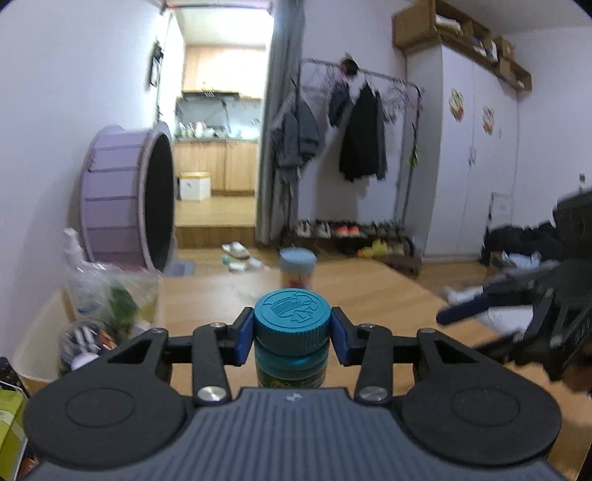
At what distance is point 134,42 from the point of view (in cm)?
120.5

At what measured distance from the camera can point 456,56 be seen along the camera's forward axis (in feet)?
5.050

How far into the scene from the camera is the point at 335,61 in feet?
6.094

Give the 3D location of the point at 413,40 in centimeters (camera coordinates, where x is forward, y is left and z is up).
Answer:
(167.6, -102.0, 174.1)

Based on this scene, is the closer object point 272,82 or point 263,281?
point 263,281

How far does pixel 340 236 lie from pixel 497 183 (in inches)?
62.94

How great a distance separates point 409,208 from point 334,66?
1284 millimetres

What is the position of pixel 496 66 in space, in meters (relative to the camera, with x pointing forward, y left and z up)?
(1.594, -1.883, 1.667)

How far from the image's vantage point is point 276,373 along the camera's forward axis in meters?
0.131

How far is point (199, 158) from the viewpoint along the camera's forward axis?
3.252 metres

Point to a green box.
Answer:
(11, 426)

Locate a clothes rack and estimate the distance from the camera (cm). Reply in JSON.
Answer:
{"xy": [355, 148], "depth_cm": 176.2}

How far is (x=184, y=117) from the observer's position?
3307 millimetres

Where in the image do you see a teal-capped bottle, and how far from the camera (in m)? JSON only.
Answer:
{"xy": [291, 333], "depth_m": 0.129}

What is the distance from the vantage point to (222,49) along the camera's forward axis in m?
2.995

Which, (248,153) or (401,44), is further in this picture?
(248,153)

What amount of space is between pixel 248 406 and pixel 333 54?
7.926ft

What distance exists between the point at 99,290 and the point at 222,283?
25.0 centimetres

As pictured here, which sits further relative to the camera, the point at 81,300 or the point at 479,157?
the point at 479,157

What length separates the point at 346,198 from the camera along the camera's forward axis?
2.213m
